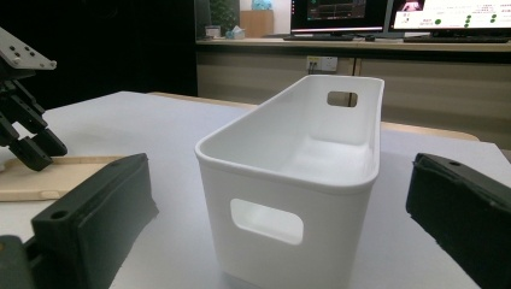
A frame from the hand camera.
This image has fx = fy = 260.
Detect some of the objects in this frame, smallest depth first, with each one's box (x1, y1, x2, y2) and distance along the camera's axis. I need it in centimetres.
white plastic basket: [195, 76, 383, 289]; 12.3 cm
black keyboard: [404, 36, 510, 43]; 141.0 cm
black keyboard: [283, 35, 354, 41]; 161.7 cm
computer monitor: [290, 0, 387, 35]; 169.8 cm
computer monitor: [194, 0, 212, 39]; 211.0 cm

